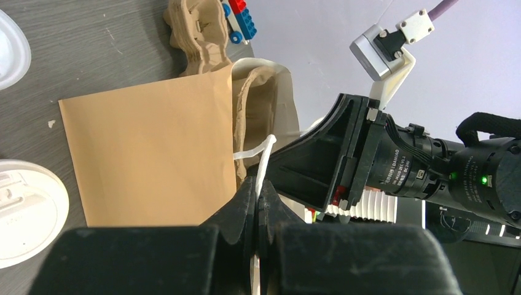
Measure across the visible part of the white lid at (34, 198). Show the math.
Physical span: about 8.1 cm
Edges: (34, 164), (34, 255)
Span in the image = 255 - 164 = 91 px
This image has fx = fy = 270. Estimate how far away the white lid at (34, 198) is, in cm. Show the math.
Distance from the camera = focal length * physical span / span in the image = 270 * 8.1 / 91 = 24.0 cm
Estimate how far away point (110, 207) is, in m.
0.315
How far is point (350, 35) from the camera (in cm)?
63.1
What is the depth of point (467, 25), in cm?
54.0
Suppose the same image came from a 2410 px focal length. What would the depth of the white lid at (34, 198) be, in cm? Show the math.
Distance from the camera = focal length * physical span / span in the image = 2410 * 8.1 / 91 = 214.5 cm
